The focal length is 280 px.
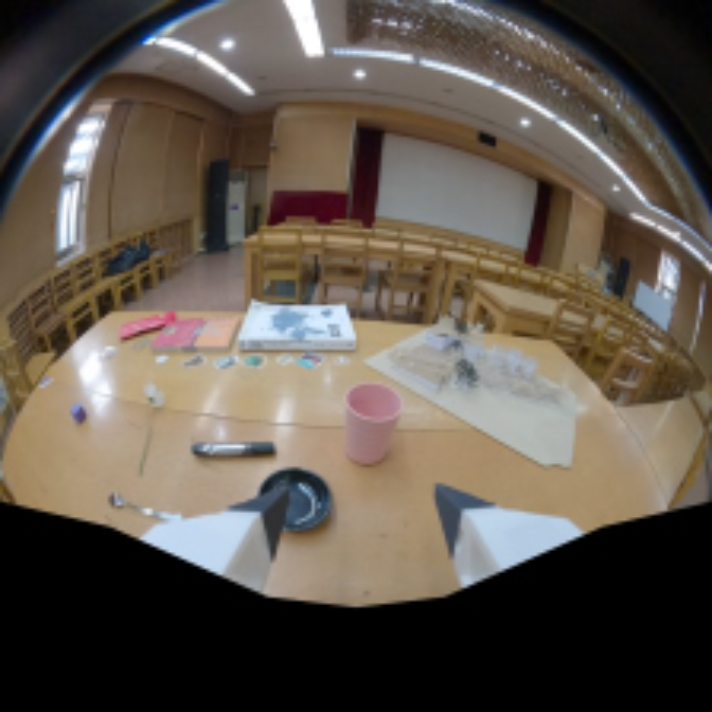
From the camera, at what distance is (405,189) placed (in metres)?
5.406

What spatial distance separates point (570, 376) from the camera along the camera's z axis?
0.689 m

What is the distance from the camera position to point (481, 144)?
13.401ft

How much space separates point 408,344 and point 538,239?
7.466 metres

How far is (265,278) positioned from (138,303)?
2.018 meters

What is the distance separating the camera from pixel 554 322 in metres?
1.223

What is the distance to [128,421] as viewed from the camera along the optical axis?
0.378m

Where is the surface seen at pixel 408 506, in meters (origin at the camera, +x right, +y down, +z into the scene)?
(0.072, 0.205, 0.338)

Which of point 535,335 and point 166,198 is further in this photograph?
point 166,198

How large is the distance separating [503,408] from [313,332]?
47.9 centimetres

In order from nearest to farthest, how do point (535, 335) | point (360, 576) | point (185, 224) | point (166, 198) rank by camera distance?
point (360, 576)
point (535, 335)
point (166, 198)
point (185, 224)

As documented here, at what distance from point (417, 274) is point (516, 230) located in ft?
17.626

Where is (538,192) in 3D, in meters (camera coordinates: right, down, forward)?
(4.734, -4.305, 4.982)

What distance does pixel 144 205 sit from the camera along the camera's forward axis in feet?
9.122

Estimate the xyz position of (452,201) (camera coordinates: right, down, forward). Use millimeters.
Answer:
(2262, -3656, 5472)

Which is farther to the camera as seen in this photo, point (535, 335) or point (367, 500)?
point (535, 335)

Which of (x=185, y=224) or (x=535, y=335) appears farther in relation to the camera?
(x=185, y=224)

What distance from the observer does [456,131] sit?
3.932 m

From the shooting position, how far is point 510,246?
5886 millimetres

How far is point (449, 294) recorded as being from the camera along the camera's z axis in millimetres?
2361

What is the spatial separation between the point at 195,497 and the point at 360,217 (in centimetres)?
645.2

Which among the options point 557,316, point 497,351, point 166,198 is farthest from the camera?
point 166,198

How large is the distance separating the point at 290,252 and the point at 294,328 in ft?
5.787
